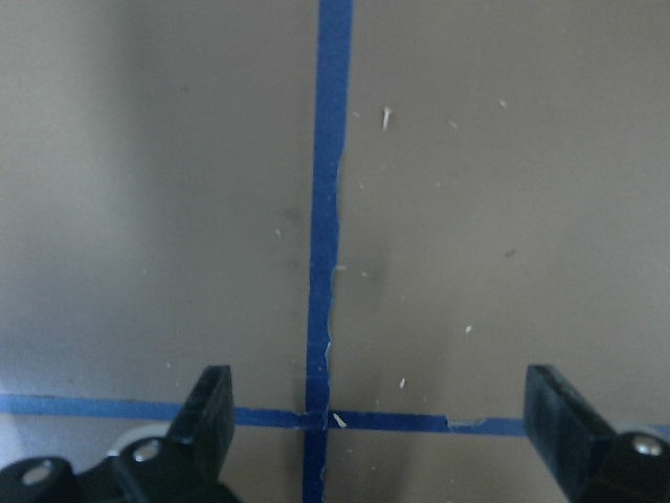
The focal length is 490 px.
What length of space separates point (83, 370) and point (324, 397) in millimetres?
98

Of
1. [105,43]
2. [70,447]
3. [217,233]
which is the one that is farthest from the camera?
[70,447]

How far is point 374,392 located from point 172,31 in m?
0.148

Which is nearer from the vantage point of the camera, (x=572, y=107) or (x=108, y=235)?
(x=572, y=107)

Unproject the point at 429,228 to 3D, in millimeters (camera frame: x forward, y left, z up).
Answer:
(169, -30, 7)

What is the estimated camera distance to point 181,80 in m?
0.151

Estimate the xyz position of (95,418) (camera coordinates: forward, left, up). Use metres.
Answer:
(0.208, 0.105, -0.072)

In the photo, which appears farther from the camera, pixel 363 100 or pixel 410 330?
pixel 410 330

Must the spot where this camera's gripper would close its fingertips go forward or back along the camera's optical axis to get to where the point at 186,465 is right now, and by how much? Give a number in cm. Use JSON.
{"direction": "back", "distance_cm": 6.6}

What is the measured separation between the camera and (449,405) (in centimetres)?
20.0

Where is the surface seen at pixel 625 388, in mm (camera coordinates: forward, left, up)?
(195, -113, -55)

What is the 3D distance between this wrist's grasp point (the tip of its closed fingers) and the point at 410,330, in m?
0.032

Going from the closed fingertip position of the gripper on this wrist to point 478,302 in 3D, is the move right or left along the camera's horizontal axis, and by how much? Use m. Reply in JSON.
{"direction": "right", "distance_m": 0.039}

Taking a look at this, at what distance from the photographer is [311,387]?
0.198 metres

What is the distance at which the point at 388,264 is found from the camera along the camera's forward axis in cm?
17.5

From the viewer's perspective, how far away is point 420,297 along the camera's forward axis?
0.590 ft

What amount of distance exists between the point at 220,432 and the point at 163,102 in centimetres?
10.1

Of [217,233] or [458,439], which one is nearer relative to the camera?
[217,233]

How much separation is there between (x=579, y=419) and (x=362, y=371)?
3.81 inches

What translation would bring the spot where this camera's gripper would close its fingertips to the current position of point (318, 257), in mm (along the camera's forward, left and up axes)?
(15, 20, 36)

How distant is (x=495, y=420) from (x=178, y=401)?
132mm

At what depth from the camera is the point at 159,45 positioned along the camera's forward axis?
0.482ft

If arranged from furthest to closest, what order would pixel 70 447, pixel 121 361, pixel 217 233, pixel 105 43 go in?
pixel 70 447, pixel 121 361, pixel 217 233, pixel 105 43

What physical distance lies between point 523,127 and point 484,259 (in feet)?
0.153

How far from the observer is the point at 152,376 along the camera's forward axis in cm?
19.8

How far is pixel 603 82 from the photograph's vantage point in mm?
148

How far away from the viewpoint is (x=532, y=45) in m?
0.144
